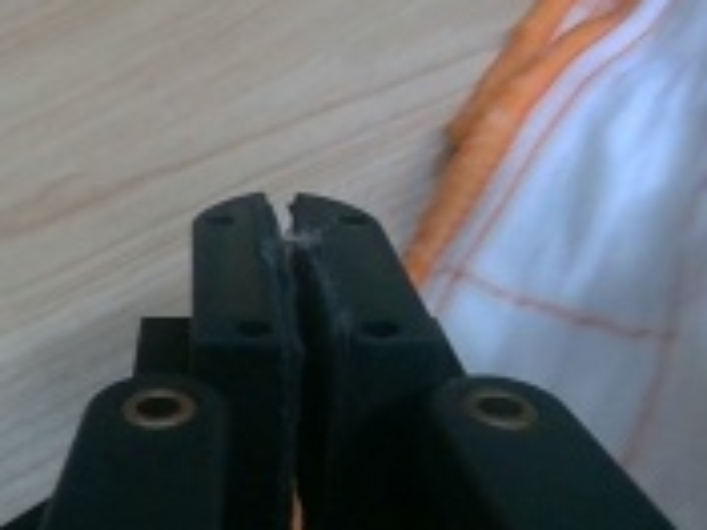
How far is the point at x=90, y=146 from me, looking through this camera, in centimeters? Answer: 16 cm
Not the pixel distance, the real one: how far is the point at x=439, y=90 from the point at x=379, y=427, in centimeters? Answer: 11 cm
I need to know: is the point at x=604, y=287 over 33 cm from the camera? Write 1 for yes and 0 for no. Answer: 0
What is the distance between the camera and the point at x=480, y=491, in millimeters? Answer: 65 mm
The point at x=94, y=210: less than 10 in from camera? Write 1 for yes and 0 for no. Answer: 1
